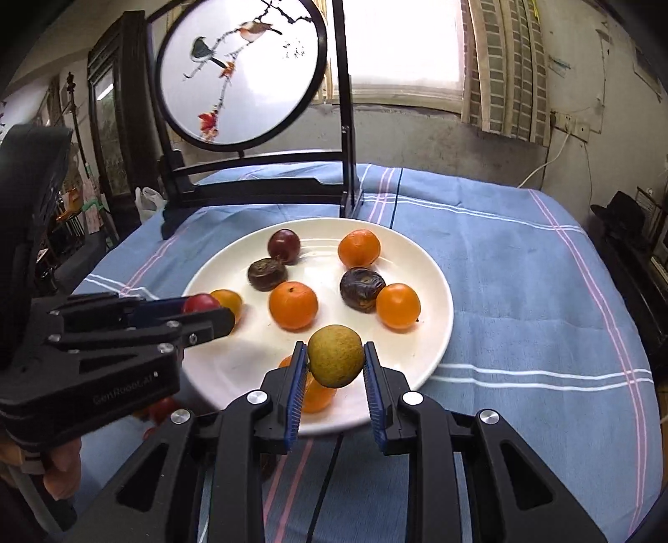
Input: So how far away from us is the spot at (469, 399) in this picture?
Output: 17 cm from the camera.
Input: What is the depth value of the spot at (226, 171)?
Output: Roughly 63 cm.
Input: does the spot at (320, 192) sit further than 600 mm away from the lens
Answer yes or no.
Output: no
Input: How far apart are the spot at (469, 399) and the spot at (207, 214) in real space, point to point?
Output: About 49 cm apart.
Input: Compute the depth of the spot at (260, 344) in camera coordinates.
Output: 22 cm from the camera.
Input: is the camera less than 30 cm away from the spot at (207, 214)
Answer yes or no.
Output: no
